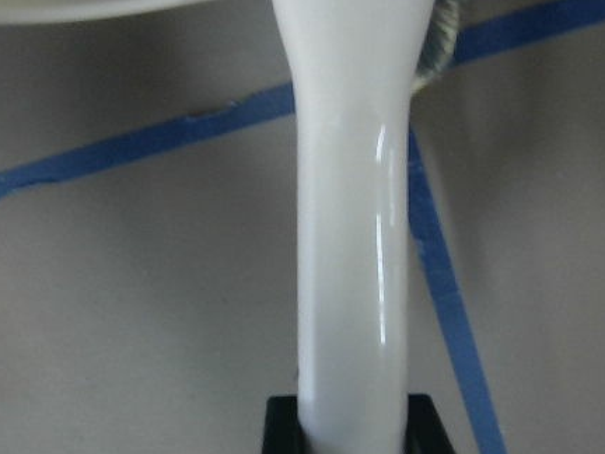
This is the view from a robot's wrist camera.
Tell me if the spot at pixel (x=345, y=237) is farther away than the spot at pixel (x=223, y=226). No.
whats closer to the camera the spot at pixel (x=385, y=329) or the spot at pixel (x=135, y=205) spot at pixel (x=385, y=329)
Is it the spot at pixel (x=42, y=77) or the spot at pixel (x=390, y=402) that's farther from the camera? spot at pixel (x=42, y=77)
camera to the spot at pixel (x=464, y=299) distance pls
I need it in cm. 22.2
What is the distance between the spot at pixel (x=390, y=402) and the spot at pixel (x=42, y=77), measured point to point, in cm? 15.7
